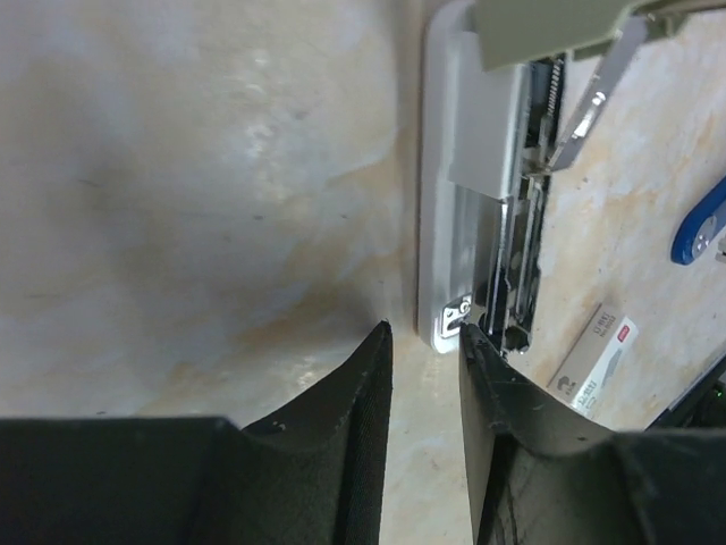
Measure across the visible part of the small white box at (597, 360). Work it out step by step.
Real span: about 2.6 cm
Edges: (574, 345), (613, 371)
Span in the image = sqrt((613 - 574)^2 + (371 - 345)^2) = 47 px
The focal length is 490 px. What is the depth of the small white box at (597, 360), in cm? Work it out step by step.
Depth = focal length * real span / span in the image = 490 * 2.6 / 47 = 27.1 cm
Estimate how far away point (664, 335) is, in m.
0.36
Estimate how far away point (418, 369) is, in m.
0.17
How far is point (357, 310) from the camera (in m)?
0.14
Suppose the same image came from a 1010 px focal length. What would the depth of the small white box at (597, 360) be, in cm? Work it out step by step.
Depth = focal length * real span / span in the image = 1010 * 2.6 / 47 = 55.9 cm
